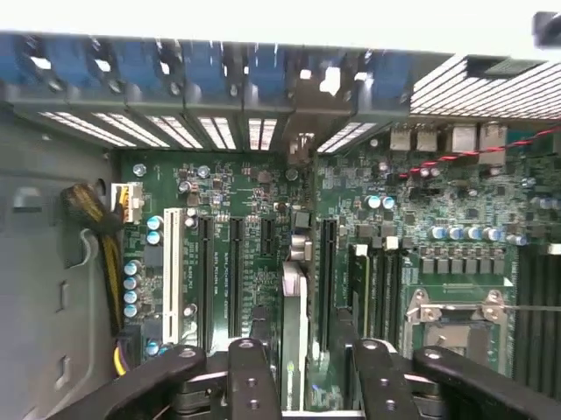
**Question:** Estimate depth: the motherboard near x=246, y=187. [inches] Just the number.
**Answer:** 9.1

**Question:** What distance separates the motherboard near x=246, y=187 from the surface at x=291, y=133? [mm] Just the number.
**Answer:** 75

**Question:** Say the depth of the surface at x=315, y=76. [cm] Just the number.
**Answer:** 12.5

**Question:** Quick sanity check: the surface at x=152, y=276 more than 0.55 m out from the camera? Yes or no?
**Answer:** No

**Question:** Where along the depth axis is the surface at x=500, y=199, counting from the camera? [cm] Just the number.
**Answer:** 24.5

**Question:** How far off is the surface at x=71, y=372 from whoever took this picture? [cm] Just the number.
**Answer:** 18.1

